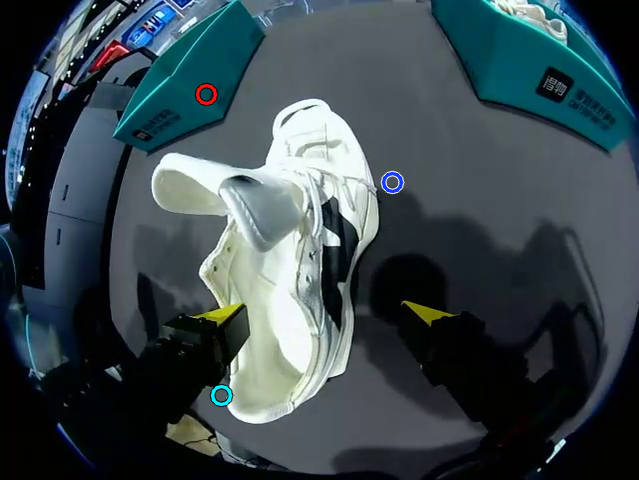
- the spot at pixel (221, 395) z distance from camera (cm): 23.9
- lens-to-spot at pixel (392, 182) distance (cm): 20.8
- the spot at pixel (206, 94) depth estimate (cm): 26.2
